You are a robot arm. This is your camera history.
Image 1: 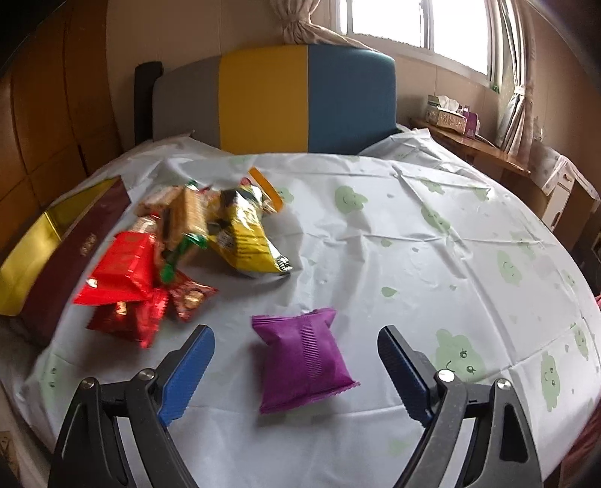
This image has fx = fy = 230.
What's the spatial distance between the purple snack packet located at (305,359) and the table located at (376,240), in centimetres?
15.8 centimetres.

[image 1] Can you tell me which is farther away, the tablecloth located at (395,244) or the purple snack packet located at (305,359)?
The tablecloth.

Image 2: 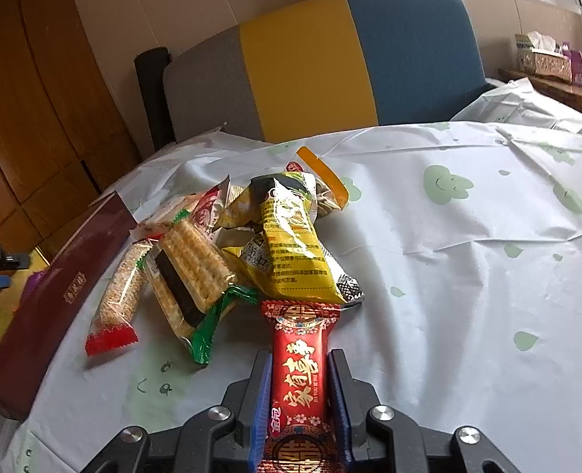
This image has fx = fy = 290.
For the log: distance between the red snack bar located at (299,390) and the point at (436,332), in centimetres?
6.8 centimetres.

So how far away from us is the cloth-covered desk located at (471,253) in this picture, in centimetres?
14.5 centimetres.

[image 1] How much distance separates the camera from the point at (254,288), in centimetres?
18.4 centimetres.

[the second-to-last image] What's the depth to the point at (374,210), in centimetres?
27.1 centimetres.

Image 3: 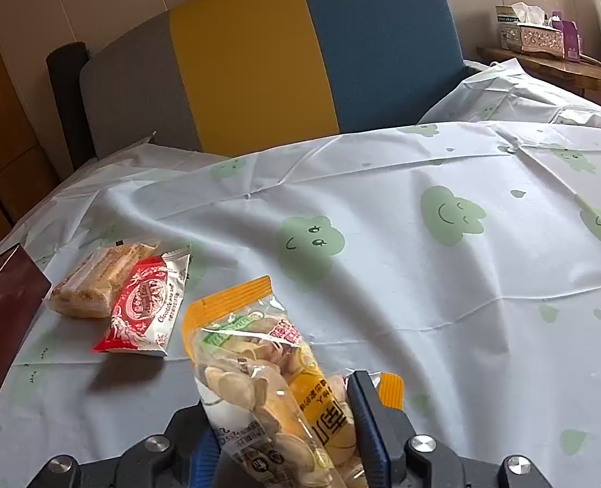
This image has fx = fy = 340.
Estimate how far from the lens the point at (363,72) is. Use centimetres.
76.0 centimetres.

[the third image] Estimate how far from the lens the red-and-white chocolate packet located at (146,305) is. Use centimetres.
17.5 centimetres.

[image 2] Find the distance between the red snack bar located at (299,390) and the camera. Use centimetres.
9.5 centimetres.

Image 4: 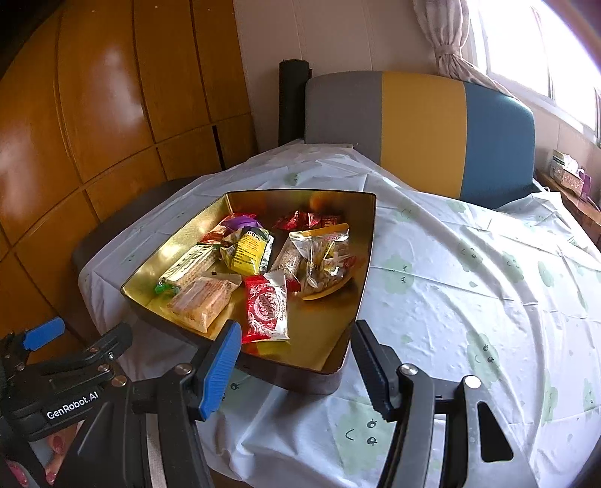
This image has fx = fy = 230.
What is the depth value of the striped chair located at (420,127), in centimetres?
72.4 centimetres.

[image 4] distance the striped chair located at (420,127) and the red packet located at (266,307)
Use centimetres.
95.2 centimetres.

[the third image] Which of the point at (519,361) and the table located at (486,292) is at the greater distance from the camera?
The table located at (486,292).

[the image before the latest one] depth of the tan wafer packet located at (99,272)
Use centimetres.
20.2 centimetres.

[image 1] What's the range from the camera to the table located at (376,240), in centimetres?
22.8 centimetres.

